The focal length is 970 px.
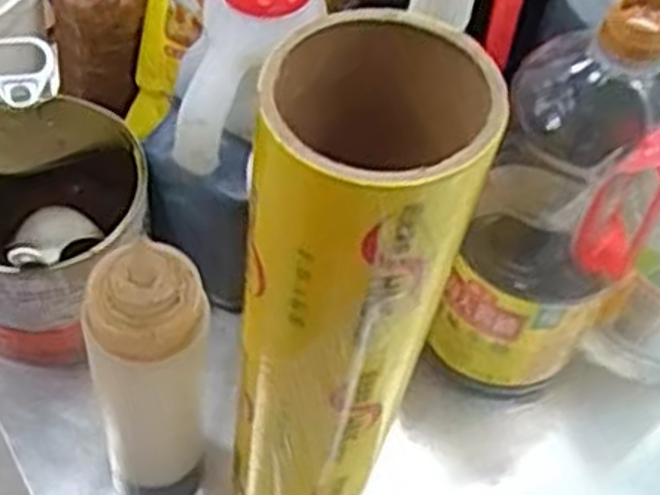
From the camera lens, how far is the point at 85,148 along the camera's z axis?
63.7cm

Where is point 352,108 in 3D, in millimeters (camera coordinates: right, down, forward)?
(6, -53, 400)

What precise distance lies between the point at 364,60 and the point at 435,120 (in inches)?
1.47

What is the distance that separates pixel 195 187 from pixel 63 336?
0.141m

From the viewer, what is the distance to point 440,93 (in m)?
0.398

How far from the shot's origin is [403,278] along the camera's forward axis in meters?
0.381

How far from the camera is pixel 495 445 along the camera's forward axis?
2.436 ft

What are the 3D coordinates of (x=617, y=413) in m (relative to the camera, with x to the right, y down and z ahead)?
(0.202, 0.124, 0.747)

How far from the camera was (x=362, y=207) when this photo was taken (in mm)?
346

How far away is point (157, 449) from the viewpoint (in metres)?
0.640

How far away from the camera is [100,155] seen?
64.5 centimetres

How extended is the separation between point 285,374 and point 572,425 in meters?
0.363

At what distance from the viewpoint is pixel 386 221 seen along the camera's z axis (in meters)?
0.349

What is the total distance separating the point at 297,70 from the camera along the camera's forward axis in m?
0.392

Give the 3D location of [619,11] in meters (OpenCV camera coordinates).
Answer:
(0.136, -0.112, 0.533)

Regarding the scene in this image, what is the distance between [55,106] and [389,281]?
0.323 m
